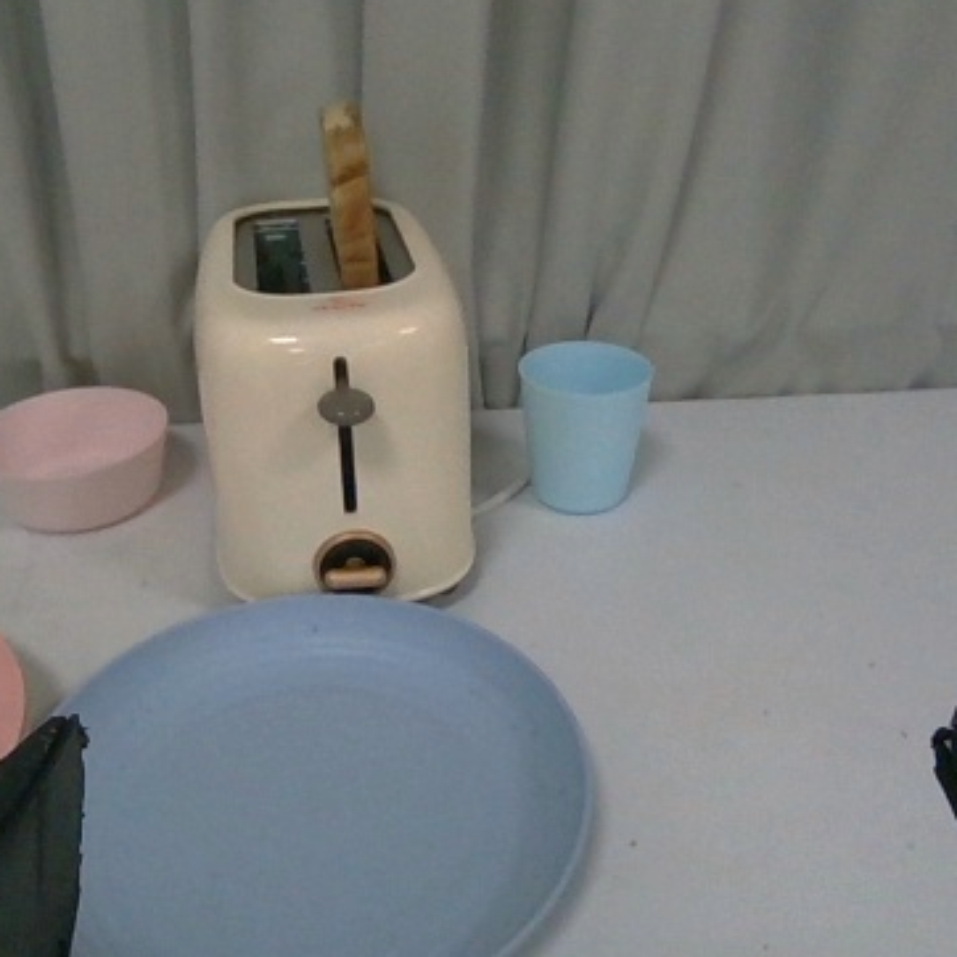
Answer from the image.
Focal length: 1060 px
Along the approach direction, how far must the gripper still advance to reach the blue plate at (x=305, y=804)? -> ~23.6 centimeters
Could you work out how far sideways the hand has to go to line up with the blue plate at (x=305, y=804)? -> 4.3 centimeters to the left
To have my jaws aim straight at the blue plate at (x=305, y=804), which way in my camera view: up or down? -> down
